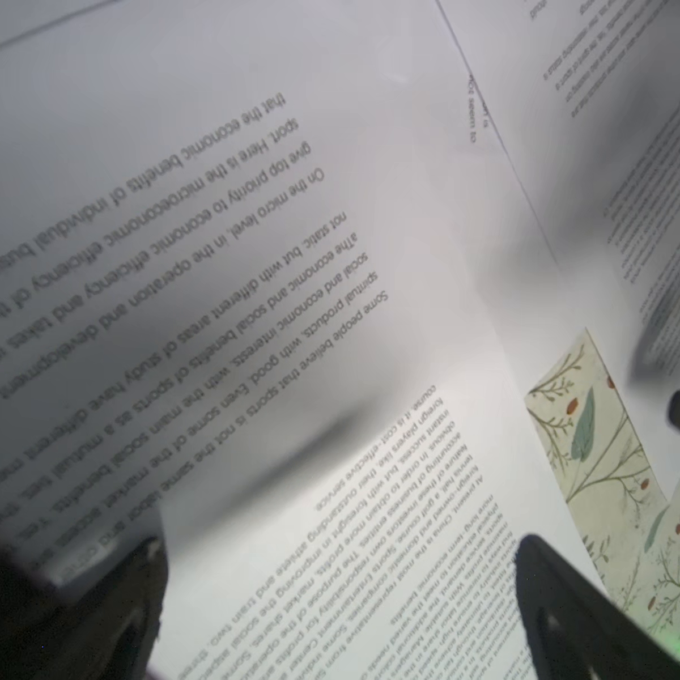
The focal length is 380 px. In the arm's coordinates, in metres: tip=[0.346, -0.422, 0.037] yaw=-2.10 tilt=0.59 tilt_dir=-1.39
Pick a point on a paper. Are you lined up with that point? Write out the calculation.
Paper: pixel (624, 90)
Going straight down, the gripper lands at: (299, 512)
Offset right in the image: about 0.153 m
Offset up in the image: about 0.145 m
Image right, in the arm's axes = (cos(yaw), sin(yaw)) = (cos(-2.10), sin(-2.10)) = (-0.505, -0.863)
Image up, in the arm's axes = (-sin(yaw), cos(yaw)) = (0.863, -0.505)
Move = offset right * image right + offset up * image up = 0.153 * (-0.505, -0.863) + 0.145 * (0.863, -0.505) = (0.048, -0.205) m
New position = tip + move = (0.346, -0.422) + (0.048, -0.205) = (0.394, -0.627) m
Length of the move = sqrt(0.048^2 + (-0.205)^2) = 0.211 m
Lined up (within 0.02 m)? 0.211 >= 0.02, so no
